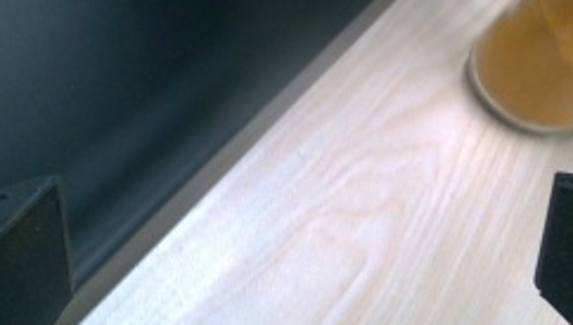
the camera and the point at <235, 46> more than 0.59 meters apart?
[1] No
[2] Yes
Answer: 1
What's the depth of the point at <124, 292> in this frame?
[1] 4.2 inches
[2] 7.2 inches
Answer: 2
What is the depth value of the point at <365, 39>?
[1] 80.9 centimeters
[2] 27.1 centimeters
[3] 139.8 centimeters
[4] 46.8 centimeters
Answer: 2
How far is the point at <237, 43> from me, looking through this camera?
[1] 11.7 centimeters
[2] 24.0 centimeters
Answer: 2
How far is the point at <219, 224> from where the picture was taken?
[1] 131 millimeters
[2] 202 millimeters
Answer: 2
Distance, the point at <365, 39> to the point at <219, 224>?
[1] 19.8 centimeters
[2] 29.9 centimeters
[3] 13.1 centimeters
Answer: 3
